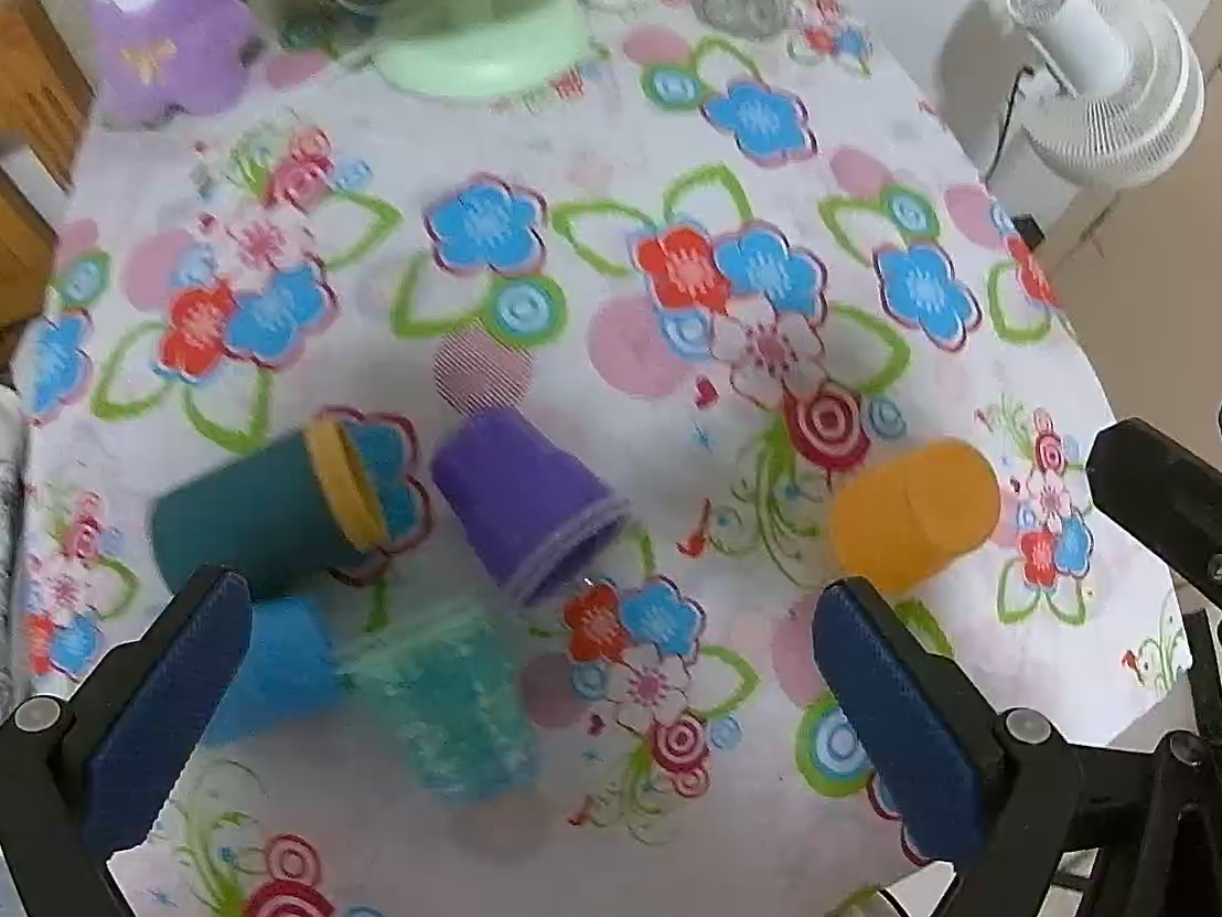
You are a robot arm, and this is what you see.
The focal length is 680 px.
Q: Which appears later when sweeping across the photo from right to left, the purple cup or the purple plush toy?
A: The purple plush toy
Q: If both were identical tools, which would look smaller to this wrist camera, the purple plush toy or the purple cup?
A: The purple plush toy
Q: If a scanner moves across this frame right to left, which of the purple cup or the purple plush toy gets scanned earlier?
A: The purple cup
